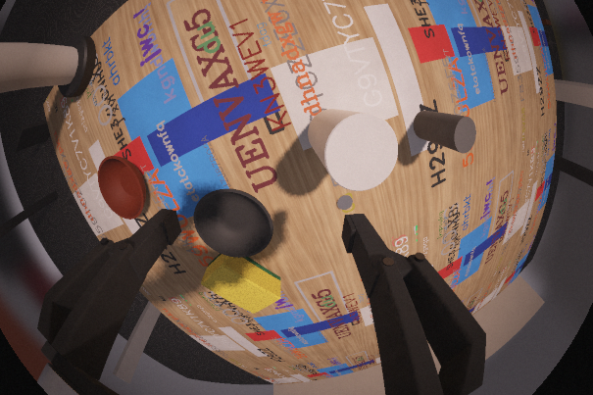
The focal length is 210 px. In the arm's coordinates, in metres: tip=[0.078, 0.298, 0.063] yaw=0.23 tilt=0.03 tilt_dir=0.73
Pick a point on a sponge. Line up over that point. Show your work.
Sponge: at (242, 282)
Where the gripper would land: (268, 168)
Error right in the image ≈ -0.034 m
Error up in the image ≈ -0.127 m
Image right, in the arm's axes = (cos(yaw), sin(yaw)) = (cos(0.23), sin(0.23)) = (0.974, 0.228)
Image up, in the arm's axes = (-sin(yaw), cos(yaw)) = (-0.228, 0.974)
Move = error right * image right + error up * image up = -0.034 * (0.974, 0.228) + (-0.127) * (-0.228, 0.974) = (-0.004, -0.131) m
New position = tip + move = (0.078, 0.298) + (-0.004, -0.131) = (0.074, 0.167) m
Distance to move = sqrt((-0.004)^2 + (-0.131)^2) = 0.131 m
Lined up to begin with (within 0.02 m)? 0.131 >= 0.02, so no
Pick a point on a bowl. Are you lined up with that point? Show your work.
Bowl: at (233, 222)
Where the gripper would land: (268, 168)
Error right in the image ≈ -0.042 m
Error up in the image ≈ -0.063 m
Image right, in the arm's axes = (cos(yaw), sin(yaw)) = (cos(0.23), sin(0.23)) = (0.974, 0.228)
Image up, in the arm's axes = (-sin(yaw), cos(yaw)) = (-0.228, 0.974)
Move = error right * image right + error up * image up = -0.042 * (0.974, 0.228) + (-0.063) * (-0.228, 0.974) = (-0.027, -0.071) m
New position = tip + move = (0.078, 0.298) + (-0.027, -0.071) = (0.051, 0.227) m
Distance to move = sqrt((-0.027)^2 + (-0.071)^2) = 0.076 m
Lined up (within 0.02 m)? 0.076 >= 0.02, so no
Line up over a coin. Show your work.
Coin: at (344, 202)
Where the gripper would land: (268, 168)
Error right in the image ≈ 0.082 m
Error up in the image ≈ -0.040 m
Image right, in the arm's axes = (cos(yaw), sin(yaw)) = (cos(0.23), sin(0.23)) = (0.974, 0.228)
Image up, in the arm's axes = (-sin(yaw), cos(yaw)) = (-0.228, 0.974)
Move = error right * image right + error up * image up = 0.082 * (0.974, 0.228) + (-0.040) * (-0.228, 0.974) = (0.089, -0.020) m
New position = tip + move = (0.078, 0.298) + (0.089, -0.020) = (0.167, 0.278) m
Distance to move = sqrt(0.089^2 + (-0.020)^2) = 0.091 m
Lined up to begin with (within 0.02 m)? 0.091 >= 0.02, so no
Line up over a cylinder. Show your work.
Cylinder: at (354, 147)
Where the gripper would land: (268, 168)
Error right in the image ≈ 0.057 m
Error up in the image ≈ 0.040 m
Image right, in the arm's axes = (cos(yaw), sin(yaw)) = (cos(0.23), sin(0.23)) = (0.974, 0.228)
Image up, in the arm's axes = (-sin(yaw), cos(yaw)) = (-0.228, 0.974)
Move = error right * image right + error up * image up = 0.057 * (0.974, 0.228) + 0.040 * (-0.228, 0.974) = (0.046, 0.052) m
New position = tip + move = (0.078, 0.298) + (0.046, 0.052) = (0.124, 0.350) m
Distance to move = sqrt(0.046^2 + 0.052^2) = 0.069 m
Lined up to begin with (within 0.02 m)? 0.069 >= 0.02, so no
